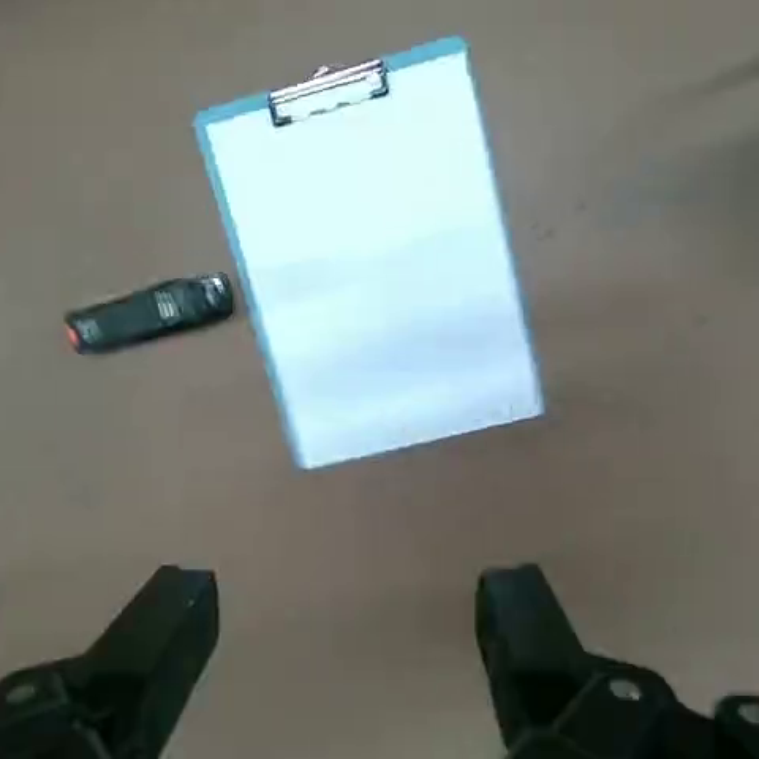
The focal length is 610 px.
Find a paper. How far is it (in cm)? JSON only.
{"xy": [372, 255], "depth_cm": 50.0}
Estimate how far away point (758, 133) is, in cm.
47.1
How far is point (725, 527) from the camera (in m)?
0.539
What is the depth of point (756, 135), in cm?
47.2
